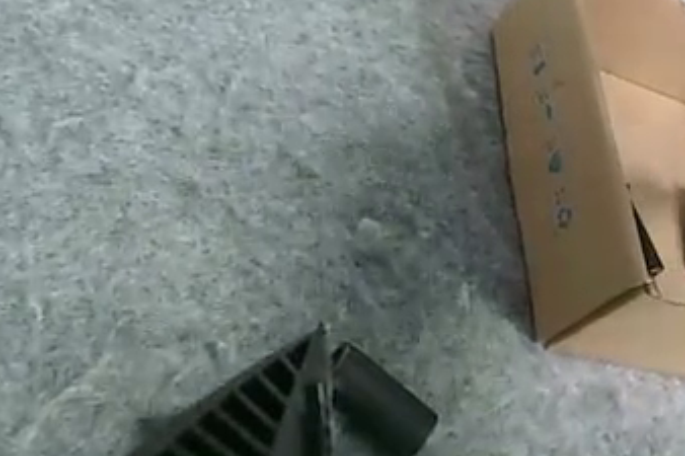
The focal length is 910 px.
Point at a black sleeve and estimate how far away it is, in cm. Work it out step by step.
Pixel: (386, 404)
Edges: (353, 428), (395, 379)
Size in pixels = √((395 − 353)² + (428 − 379)²) = 65 px
Real size ≈ 1.8 cm
Depth = focal length × real size / size in pixels = 910 × 1.8 / 65 = 25.2 cm
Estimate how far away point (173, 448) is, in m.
0.103
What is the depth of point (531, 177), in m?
0.340
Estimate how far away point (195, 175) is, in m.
0.278
